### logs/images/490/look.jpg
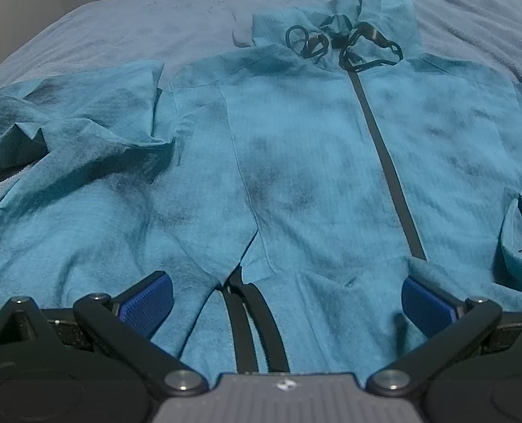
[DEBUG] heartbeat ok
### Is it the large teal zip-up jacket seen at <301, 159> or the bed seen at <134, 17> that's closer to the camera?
The large teal zip-up jacket is in front.

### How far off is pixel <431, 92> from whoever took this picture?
Roughly 475 millimetres from the viewpoint.

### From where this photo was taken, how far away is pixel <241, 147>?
About 412 millimetres from the camera.

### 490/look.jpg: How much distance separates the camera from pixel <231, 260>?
It's roughly 286 millimetres from the lens.

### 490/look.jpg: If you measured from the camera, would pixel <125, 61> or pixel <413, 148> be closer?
Pixel <413, 148> is nearer the lens.

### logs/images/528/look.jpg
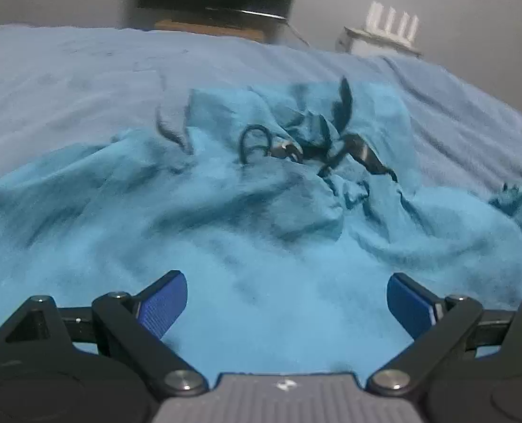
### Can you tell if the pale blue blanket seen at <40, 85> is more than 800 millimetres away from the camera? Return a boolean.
false

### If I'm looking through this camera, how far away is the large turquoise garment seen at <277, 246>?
I'd say 292 millimetres.

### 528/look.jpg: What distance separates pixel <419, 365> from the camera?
The camera is 67 millimetres from pixel <419, 365>.

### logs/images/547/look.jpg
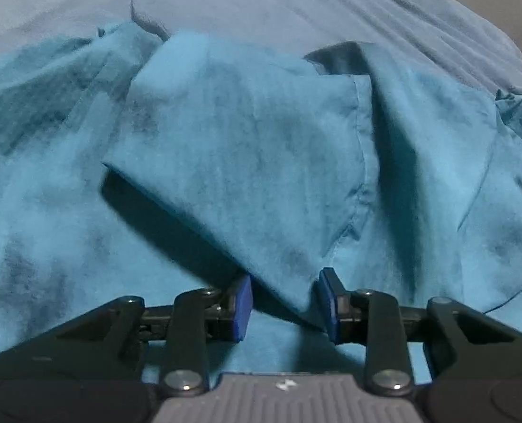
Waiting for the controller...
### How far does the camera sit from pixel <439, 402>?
The depth is 56 millimetres.

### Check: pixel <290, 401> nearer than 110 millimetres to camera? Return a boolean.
true

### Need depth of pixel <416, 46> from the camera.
It's 584 millimetres away.

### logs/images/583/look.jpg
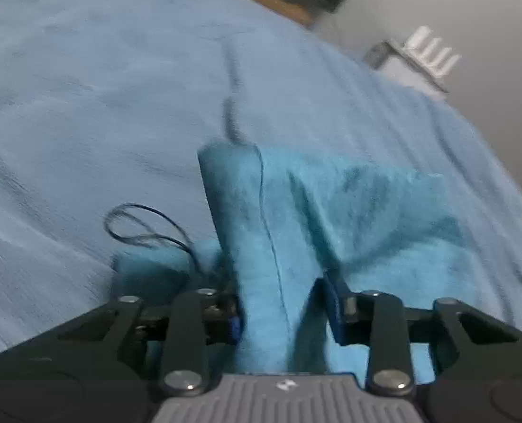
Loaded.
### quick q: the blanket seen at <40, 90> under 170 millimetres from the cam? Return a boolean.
false

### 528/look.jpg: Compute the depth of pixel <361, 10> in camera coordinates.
It's roughly 1734 millimetres from the lens.

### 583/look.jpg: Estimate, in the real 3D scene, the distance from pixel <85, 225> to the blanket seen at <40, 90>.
That's roughly 171 millimetres.

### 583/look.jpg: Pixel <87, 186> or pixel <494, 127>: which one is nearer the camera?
Pretty sure it's pixel <87, 186>.

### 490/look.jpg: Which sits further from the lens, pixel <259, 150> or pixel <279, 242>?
Pixel <259, 150>, it's more distant.

